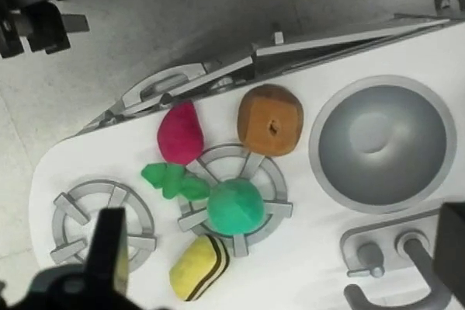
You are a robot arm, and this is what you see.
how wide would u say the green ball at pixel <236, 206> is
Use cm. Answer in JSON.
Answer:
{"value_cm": 6.7}
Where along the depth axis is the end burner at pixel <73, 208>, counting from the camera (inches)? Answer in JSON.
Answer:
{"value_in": 28.5}
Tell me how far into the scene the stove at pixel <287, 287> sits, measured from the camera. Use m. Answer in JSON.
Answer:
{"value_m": 0.714}
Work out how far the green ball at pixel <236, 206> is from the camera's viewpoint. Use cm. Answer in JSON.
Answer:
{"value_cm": 63.6}
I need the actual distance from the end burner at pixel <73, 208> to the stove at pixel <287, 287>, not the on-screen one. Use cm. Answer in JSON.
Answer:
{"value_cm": 28.8}
